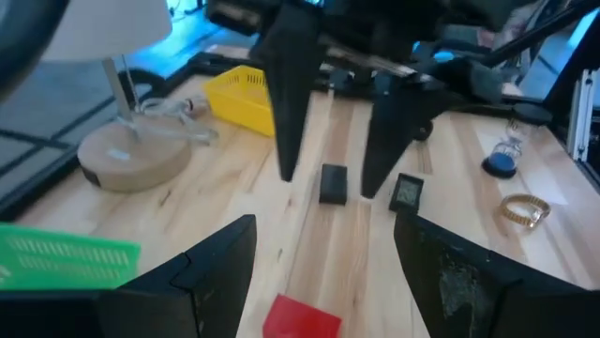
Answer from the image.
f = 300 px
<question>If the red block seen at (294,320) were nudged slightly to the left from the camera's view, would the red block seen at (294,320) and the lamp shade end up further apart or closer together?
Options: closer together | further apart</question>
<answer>closer together</answer>
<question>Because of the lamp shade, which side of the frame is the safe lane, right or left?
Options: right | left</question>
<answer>right</answer>
